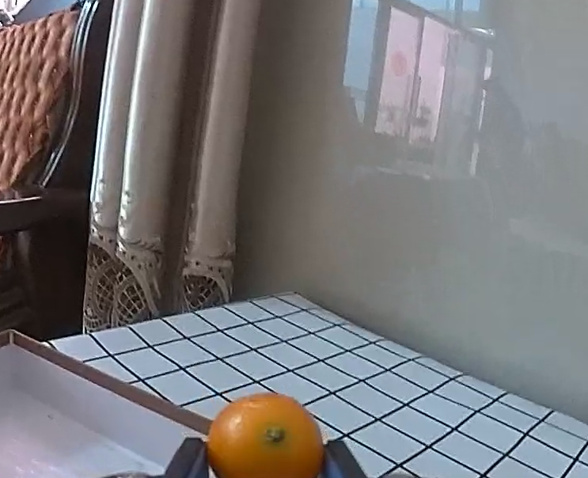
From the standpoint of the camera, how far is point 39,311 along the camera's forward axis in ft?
2.588

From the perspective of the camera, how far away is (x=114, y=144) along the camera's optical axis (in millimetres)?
692

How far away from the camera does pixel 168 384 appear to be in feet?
1.440

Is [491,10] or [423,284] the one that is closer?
[491,10]

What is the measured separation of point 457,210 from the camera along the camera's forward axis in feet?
1.864

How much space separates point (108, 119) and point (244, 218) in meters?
0.218

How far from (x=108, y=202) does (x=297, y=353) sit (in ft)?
1.076

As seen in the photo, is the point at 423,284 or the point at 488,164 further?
the point at 423,284

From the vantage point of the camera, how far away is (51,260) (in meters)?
0.780

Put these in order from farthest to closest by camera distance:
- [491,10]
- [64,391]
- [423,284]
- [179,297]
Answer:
[179,297]
[423,284]
[491,10]
[64,391]

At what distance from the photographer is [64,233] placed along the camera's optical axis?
780mm

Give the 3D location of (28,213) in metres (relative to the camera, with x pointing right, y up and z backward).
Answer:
(-0.353, 0.042, -0.735)

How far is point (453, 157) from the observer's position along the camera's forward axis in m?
0.570

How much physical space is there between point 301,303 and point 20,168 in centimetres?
47.4

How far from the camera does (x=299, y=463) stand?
129mm

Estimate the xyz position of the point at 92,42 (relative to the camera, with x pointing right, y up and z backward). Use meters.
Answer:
(-0.279, 0.286, -0.774)

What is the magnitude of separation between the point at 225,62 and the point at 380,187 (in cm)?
22.8

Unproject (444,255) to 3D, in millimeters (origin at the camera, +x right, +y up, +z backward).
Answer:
(150, -14, -578)

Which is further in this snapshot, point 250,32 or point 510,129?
point 250,32

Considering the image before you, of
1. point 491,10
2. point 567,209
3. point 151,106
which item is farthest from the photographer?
point 151,106

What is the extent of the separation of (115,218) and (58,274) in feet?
0.535

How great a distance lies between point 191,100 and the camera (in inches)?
26.99

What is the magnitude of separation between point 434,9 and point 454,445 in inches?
16.77
